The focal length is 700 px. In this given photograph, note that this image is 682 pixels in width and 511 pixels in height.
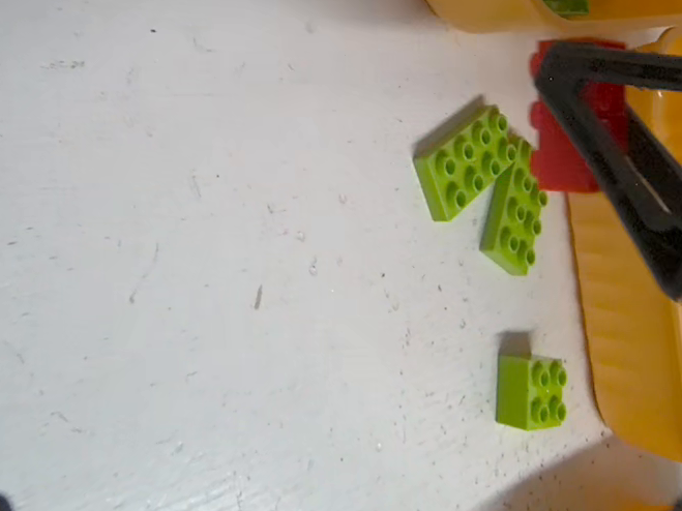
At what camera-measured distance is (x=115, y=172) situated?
0.766 ft

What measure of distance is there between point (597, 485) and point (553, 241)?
0.466 feet

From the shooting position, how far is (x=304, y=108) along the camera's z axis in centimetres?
28.5

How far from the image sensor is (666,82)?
18.8 centimetres

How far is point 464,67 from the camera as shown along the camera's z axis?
35.4cm

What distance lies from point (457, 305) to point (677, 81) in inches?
7.25

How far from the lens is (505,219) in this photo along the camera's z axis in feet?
1.20

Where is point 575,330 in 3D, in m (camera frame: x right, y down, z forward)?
(0.139, 0.038, 0.429)

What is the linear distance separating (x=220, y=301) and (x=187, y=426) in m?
0.04

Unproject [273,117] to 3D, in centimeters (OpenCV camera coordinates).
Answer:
(-2.7, -5.3, 27.5)

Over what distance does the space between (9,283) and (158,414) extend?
66mm

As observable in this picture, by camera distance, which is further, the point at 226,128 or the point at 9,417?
the point at 226,128

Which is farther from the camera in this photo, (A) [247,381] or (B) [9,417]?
(A) [247,381]

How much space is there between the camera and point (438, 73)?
1.116ft

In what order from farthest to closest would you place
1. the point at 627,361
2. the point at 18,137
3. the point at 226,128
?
the point at 627,361 → the point at 226,128 → the point at 18,137

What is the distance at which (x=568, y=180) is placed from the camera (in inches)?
8.99

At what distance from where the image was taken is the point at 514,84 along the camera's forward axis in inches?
15.14

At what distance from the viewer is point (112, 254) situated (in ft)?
0.77

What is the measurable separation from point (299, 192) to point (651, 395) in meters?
0.24

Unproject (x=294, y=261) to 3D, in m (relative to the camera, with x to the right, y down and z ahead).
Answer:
(-0.019, 0.000, 0.286)

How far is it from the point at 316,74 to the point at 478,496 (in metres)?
0.21

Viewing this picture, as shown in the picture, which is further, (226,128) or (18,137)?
(226,128)

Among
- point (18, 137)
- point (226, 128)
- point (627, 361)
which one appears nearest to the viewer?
point (18, 137)
